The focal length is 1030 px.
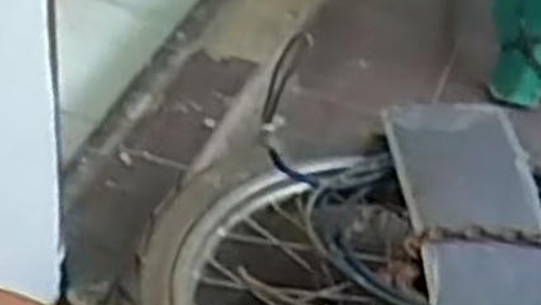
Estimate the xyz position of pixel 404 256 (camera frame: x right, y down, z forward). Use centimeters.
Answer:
(12.5, 9.7, 96.1)

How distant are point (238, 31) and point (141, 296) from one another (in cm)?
70.3

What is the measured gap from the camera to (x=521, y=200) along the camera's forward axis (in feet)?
3.440

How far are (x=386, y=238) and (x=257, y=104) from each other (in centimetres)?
44.2

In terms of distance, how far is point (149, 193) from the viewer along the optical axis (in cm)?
126.2

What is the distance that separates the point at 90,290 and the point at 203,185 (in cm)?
18.8

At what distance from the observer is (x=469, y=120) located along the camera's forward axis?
1.136 m

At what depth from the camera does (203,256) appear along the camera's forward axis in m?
0.998

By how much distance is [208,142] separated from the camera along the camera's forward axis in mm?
1350

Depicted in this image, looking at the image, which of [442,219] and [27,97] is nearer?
[27,97]

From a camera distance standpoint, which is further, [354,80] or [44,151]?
[354,80]

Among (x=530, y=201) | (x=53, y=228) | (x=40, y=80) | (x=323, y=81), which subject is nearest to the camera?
(x=40, y=80)

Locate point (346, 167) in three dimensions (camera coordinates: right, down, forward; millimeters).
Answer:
(81, 17, 1106)

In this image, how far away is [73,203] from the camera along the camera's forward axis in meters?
1.203

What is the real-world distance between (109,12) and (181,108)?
0.472 m

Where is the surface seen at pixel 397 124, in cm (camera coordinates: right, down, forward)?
(13.8, -3.1, 111.5)

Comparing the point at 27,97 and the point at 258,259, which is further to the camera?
the point at 258,259

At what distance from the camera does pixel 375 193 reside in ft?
3.617

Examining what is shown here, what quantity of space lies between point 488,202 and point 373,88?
0.468 metres

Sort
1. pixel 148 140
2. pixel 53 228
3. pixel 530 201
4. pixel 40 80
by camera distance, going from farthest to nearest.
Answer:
pixel 148 140 > pixel 530 201 > pixel 53 228 > pixel 40 80

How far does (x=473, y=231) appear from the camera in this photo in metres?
0.976

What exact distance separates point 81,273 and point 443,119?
43.4cm

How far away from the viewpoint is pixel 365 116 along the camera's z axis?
145.5 cm
